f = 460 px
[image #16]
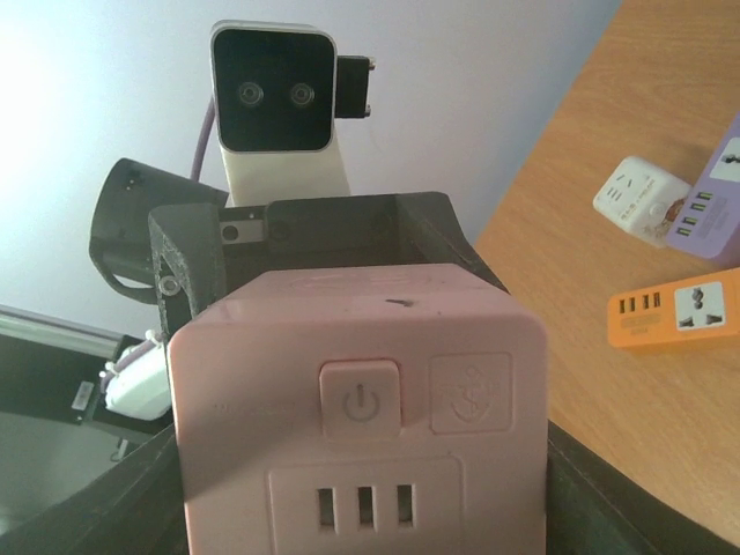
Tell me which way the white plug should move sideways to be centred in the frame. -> Left.
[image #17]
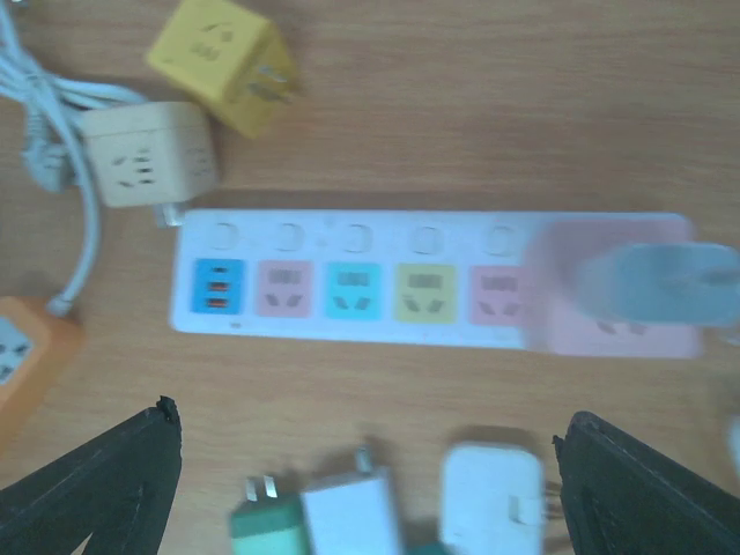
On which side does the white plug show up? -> Left.
